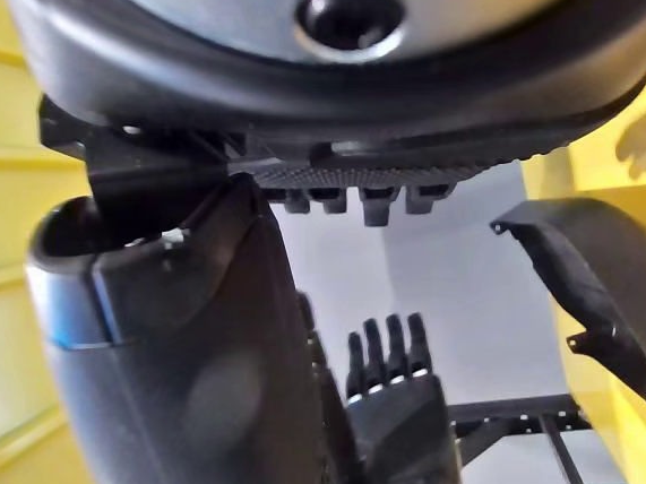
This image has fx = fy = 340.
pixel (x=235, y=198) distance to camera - 66 millimeters
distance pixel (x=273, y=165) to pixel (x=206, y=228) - 25 millimeters
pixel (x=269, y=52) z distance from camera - 50 millimeters
